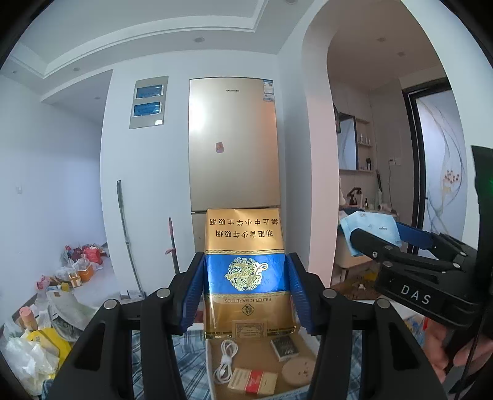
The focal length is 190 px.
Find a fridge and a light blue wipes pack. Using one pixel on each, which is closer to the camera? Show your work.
Fridge: pixel (233, 158), depth ≈ 103.0 cm
Light blue wipes pack: pixel (382, 225), depth ≈ 16.5 cm
Depths: 16.5 < 103.0
Closer to the camera: light blue wipes pack
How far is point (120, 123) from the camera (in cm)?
129.6
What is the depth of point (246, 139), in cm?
102.9
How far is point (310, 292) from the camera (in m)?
0.07
